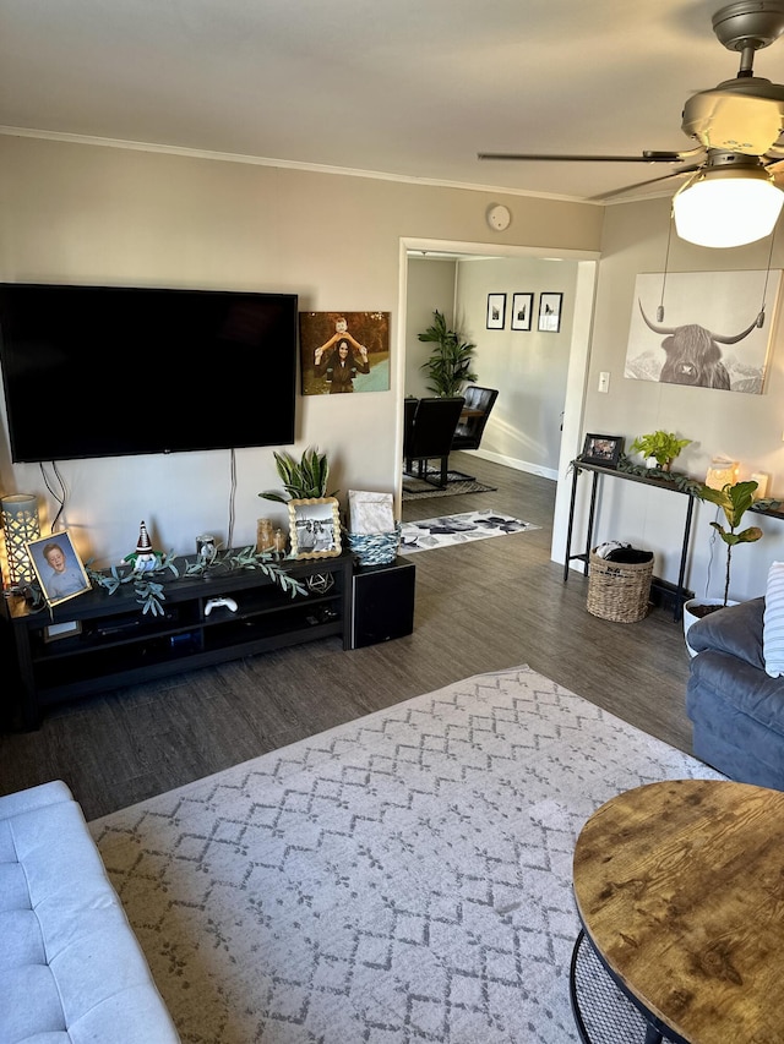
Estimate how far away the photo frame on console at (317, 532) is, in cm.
366.8
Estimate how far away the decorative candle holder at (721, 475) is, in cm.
392.8
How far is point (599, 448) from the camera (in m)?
4.676
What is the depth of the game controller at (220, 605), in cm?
351.0
